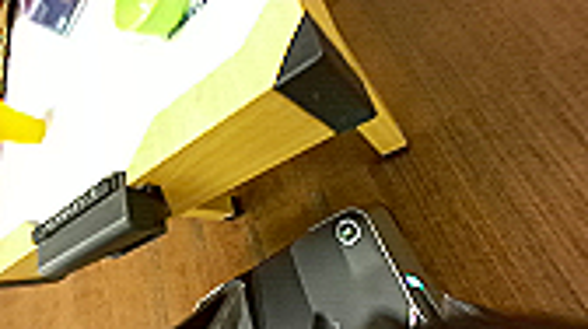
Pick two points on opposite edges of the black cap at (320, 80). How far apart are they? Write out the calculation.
Real span ≈ 5.3 cm
Opposite edges: (296, 100), (342, 63)
Span in the image = √((342 − 296)² + (100 − 63)²) = 59 px
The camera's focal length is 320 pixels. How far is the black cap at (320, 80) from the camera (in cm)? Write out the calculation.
Depth = focal length × real span ÷ span in the image = 320 × 5.3 ÷ 59 = 28.7 cm
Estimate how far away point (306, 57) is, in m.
0.26
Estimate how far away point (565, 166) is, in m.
0.76
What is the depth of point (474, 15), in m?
0.94
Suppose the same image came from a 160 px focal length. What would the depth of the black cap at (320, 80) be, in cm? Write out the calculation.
Depth = focal length × real span ÷ span in the image = 160 × 5.3 ÷ 59 = 14.4 cm
